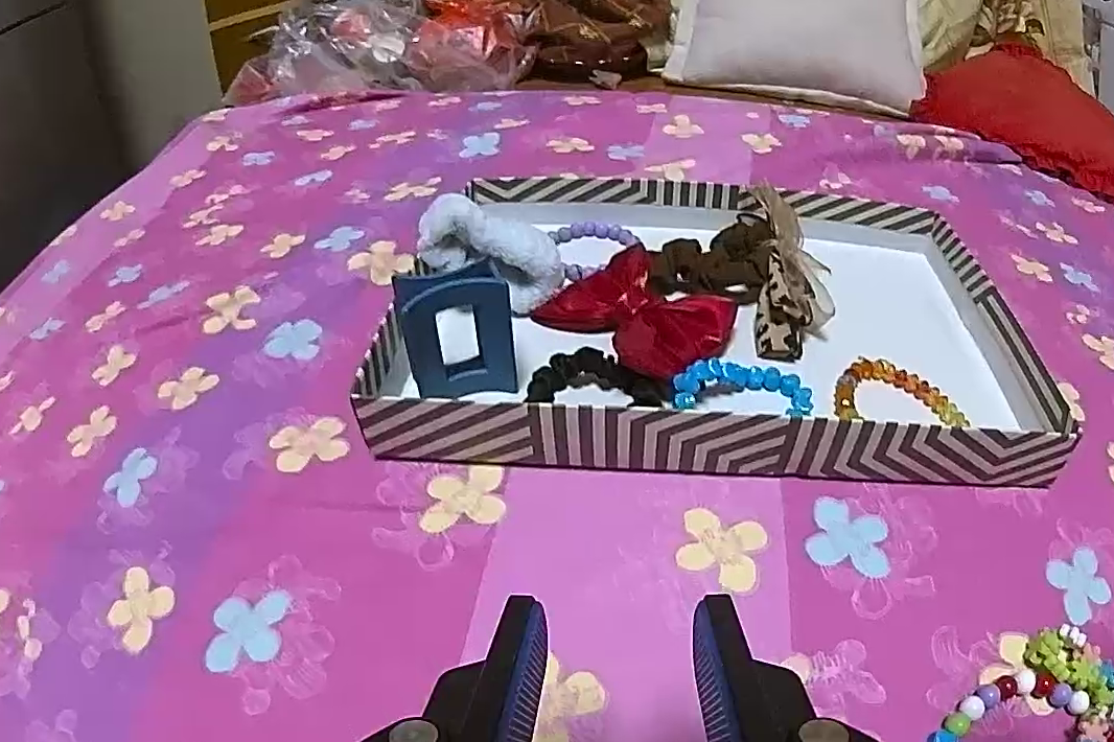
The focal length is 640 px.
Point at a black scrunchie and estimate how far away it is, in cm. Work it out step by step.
Position in the image: (589, 363)
Opposite edges: (533, 373), (652, 378)
Apparent span = √((652 − 533)² + (378 − 373)²) = 119 px
True span ≈ 5.6 cm
Distance = focal length × true span ÷ apparent span = 640 × 5.6 ÷ 119 = 30.1 cm
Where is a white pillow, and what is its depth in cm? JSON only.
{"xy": [781, 14], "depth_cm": 78.9}
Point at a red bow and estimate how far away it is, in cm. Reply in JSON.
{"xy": [659, 333], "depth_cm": 31.2}
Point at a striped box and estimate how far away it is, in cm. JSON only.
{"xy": [398, 429], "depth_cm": 26.1}
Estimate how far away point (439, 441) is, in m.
0.264
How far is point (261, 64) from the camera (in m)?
0.789
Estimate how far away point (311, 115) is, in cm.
66.9
